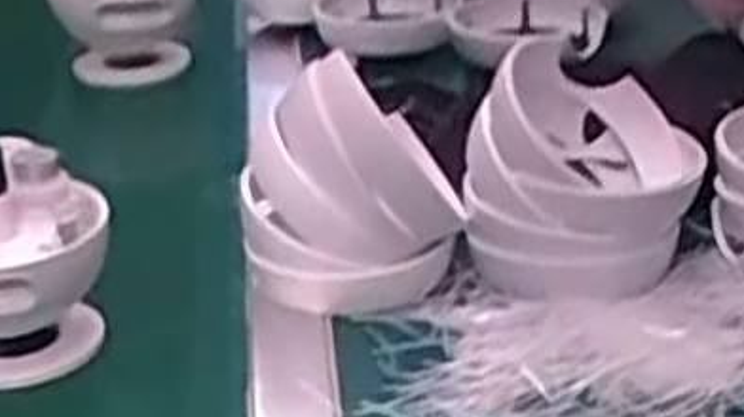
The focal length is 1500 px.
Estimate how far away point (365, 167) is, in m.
0.82
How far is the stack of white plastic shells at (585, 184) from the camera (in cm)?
86.8
